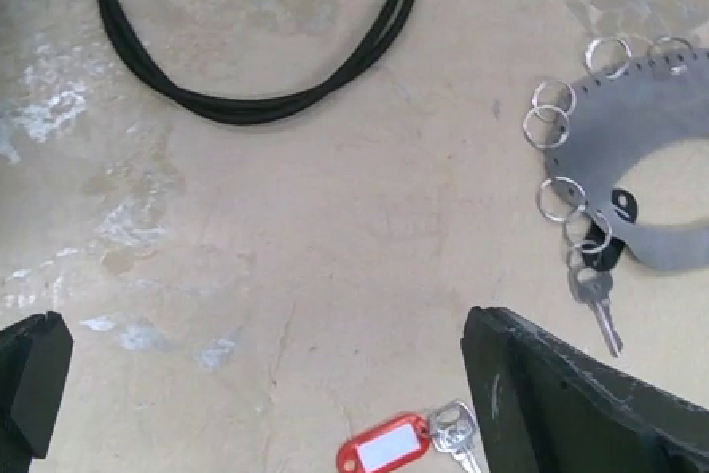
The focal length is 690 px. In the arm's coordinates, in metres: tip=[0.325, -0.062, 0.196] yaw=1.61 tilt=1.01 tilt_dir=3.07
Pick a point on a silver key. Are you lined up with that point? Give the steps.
Silver key: at (453, 427)
Where the gripper would land if lowered vertically: (218, 317)
Gap right in the picture ~ 0.119 m
Gap up in the picture ~ -0.054 m
Picture right, in the arm's axes = (cos(yaw), sin(yaw)) = (cos(1.61), sin(1.61)) = (-0.039, 0.999)
Picture up, in the arm's axes = (-sin(yaw), cos(yaw)) = (-0.999, -0.039)
Move = gap right * picture right + gap up * picture up = 0.119 * (-0.039, 0.999) + (-0.054) * (-0.999, -0.039) = (0.049, 0.121) m
Goal = tip + move = (0.325, -0.062) + (0.049, 0.121) = (0.374, 0.059) m
Length of the move = sqrt(0.049**2 + 0.121**2) = 0.131 m
Lined up (within 0.02 m)? 0.131 >= 0.02, so no
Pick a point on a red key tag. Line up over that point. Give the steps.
Red key tag: at (387, 446)
Where the gripper would land if lowered vertically: (218, 317)
Gap right in the picture ~ 0.084 m
Gap up in the picture ~ -0.061 m
Picture right, in the arm's axes = (cos(yaw), sin(yaw)) = (cos(1.61), sin(1.61)) = (-0.039, 0.999)
Picture up, in the arm's axes = (-sin(yaw), cos(yaw)) = (-0.999, -0.039)
Move = gap right * picture right + gap up * picture up = 0.084 * (-0.039, 0.999) + (-0.061) * (-0.999, -0.039) = (0.058, 0.086) m
Goal = tip + move = (0.325, -0.062) + (0.058, 0.086) = (0.383, 0.024) m
Length of the move = sqrt(0.058**2 + 0.086**2) = 0.104 m
Lined up before moving (within 0.02 m)? 0.104 >= 0.02, so no
